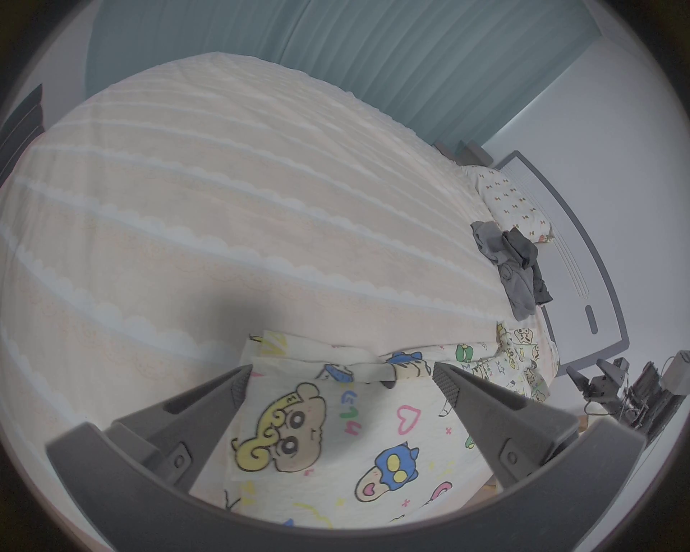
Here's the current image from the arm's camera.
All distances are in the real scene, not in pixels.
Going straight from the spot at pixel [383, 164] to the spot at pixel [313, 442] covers 17.6 inches.
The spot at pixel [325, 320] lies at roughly 5.9 inches from the camera.
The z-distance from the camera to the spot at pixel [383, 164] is 14.3 inches.
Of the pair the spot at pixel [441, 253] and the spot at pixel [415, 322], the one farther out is the spot at pixel [441, 253].
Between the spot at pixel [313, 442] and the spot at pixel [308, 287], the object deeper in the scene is the spot at pixel [308, 287].
